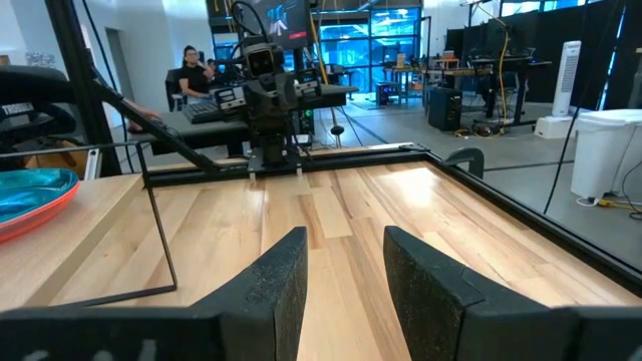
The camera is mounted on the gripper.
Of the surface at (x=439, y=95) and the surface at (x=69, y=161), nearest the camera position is the surface at (x=69, y=161).
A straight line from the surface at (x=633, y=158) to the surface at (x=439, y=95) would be two hundred sixty-nine centimetres long.
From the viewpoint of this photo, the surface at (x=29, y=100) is eighty-two centimetres away.
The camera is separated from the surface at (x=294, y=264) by eight centimetres.
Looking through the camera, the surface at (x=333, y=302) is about thirty-five centimetres away.
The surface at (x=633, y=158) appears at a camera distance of two hundred forty-eight centimetres.
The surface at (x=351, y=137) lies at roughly four hundred sixty-seven centimetres from the camera.
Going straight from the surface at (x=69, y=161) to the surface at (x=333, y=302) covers one hundred nineteen centimetres.
